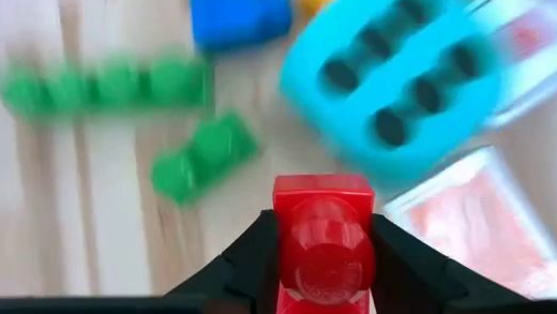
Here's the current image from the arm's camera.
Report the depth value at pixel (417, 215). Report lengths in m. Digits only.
0.193
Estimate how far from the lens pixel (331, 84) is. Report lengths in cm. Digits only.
14.0
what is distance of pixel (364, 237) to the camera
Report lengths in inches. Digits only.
3.5
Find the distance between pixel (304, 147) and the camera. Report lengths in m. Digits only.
0.222
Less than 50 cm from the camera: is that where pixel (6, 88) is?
Yes
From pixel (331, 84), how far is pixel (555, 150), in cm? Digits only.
15.7
